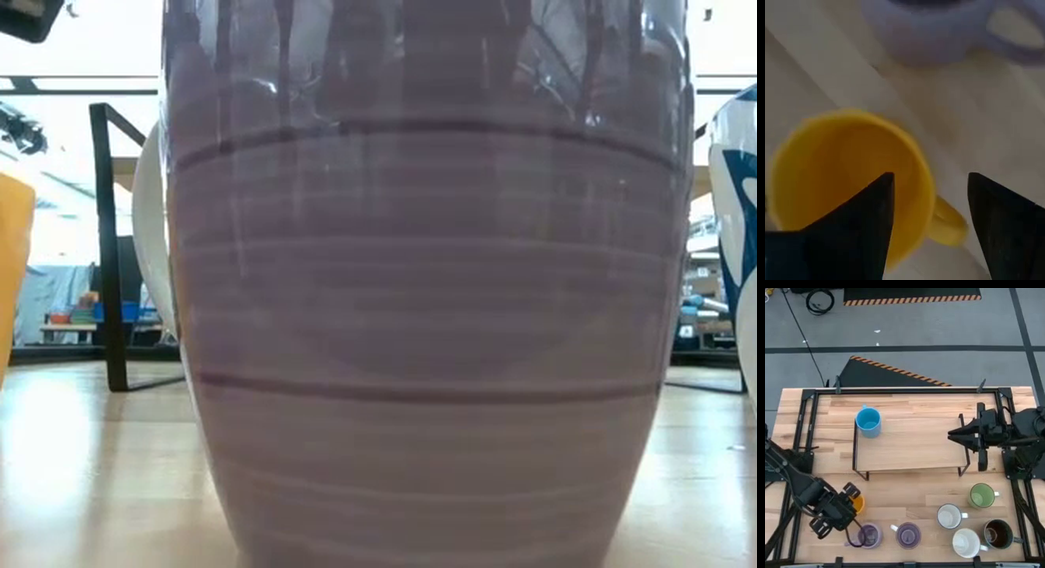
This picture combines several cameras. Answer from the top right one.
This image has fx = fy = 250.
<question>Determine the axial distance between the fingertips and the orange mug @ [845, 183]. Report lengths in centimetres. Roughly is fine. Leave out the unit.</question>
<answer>8</answer>
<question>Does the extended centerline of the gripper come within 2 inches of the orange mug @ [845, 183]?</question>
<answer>no</answer>
